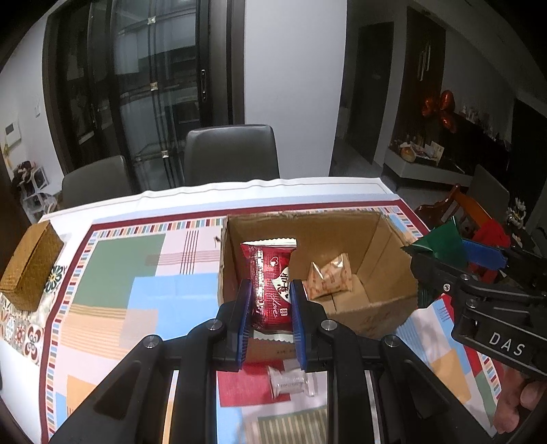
Depth-wise, of the open brown cardboard box located at (383, 307) and the orange-patterned snack packet located at (330, 280), the nearer is the open brown cardboard box.
From the lens, point (306, 59) is about 895 mm away.
The real-world distance between the orange-patterned snack packet located at (330, 280) and the red foil snack packet located at (271, 283) is approximately 224 mm.
The camera is separated from point (398, 312) by 191 mm.
Looking through the camera, the red foil snack packet located at (271, 283) is about 110 mm away.
